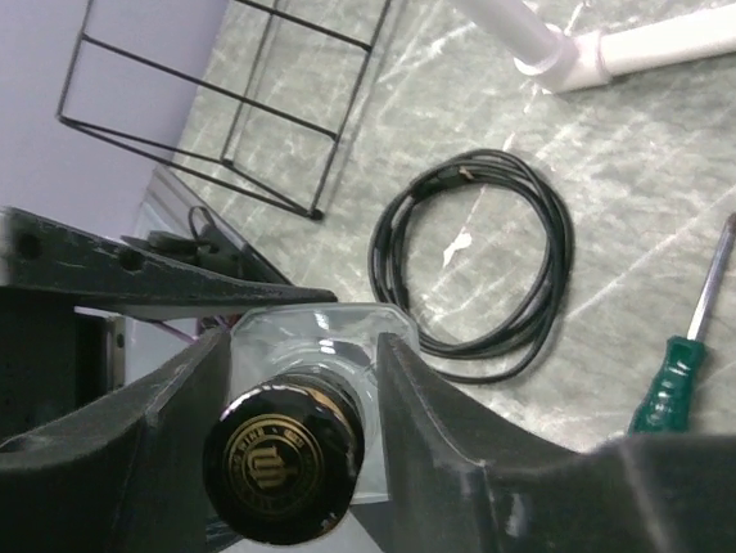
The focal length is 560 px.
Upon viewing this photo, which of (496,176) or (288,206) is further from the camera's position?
(288,206)

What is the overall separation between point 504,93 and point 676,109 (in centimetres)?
12.5

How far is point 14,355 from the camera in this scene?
149 mm

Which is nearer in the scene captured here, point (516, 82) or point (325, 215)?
point (516, 82)

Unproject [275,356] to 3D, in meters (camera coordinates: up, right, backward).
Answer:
(-0.026, -0.030, -0.176)

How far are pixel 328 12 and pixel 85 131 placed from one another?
360mm

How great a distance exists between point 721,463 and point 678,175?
1.195ft

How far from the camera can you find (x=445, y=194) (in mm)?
463

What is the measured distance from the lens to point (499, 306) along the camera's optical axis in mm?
419

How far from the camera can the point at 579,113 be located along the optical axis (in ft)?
1.297

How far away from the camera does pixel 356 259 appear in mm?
522

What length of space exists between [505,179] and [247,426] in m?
0.350

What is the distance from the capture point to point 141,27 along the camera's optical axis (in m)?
0.698

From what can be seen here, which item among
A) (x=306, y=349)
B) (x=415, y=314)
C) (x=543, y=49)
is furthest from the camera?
(x=415, y=314)

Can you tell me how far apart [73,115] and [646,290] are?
2.253ft

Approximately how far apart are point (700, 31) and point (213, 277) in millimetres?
313

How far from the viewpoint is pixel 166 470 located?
9.0cm

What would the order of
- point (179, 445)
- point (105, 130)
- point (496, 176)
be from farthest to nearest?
point (105, 130) → point (496, 176) → point (179, 445)

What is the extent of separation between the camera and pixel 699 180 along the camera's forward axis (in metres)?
0.343

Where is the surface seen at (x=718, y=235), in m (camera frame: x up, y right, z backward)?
(0.023, 0.200, -0.333)

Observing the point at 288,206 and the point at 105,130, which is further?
the point at 105,130

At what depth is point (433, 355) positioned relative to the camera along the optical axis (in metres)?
0.437

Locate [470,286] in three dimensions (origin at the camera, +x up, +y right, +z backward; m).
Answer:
(-0.007, 0.078, -0.437)
